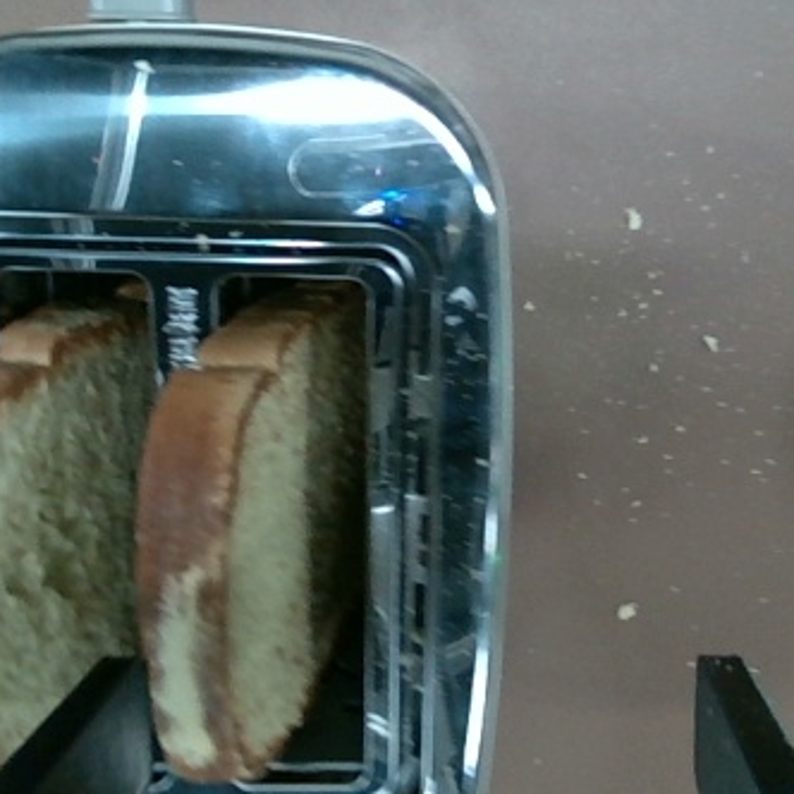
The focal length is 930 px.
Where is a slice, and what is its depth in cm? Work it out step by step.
Pixel: (249, 517)
Endpoints: (247, 776), (254, 305)
Size in pixels = √((254 − 247)² + (776 − 305)²) = 471 px
True size ≈ 10.6 cm
Depth = focal length × true size ÷ size in pixels = 930 × 10.6 ÷ 471 = 20.9 cm
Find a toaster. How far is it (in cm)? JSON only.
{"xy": [202, 166], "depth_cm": 20.9}
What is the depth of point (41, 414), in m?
0.206
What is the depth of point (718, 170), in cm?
39.7
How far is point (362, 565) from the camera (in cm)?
24.8
